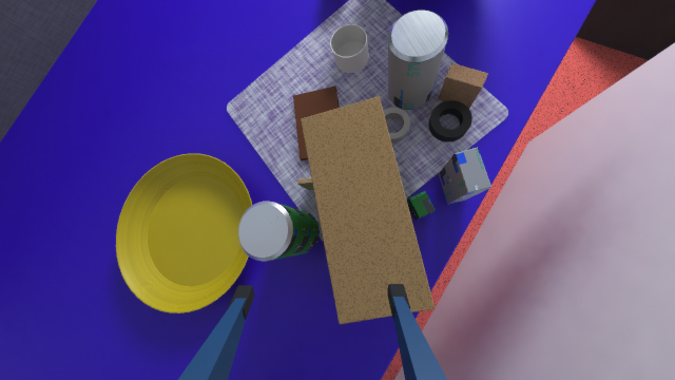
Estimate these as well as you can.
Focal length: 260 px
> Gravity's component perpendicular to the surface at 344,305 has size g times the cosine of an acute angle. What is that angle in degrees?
0
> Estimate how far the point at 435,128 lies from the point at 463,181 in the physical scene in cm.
12
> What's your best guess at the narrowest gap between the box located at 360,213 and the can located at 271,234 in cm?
4
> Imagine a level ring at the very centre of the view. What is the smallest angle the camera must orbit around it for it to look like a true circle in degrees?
15
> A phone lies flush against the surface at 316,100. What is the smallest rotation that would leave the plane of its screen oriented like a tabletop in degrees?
0
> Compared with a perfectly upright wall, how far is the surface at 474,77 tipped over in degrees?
90
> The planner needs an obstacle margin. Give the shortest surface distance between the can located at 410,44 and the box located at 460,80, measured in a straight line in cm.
1
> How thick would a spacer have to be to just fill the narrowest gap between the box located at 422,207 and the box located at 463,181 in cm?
3
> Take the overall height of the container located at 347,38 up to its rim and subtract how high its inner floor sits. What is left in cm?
3
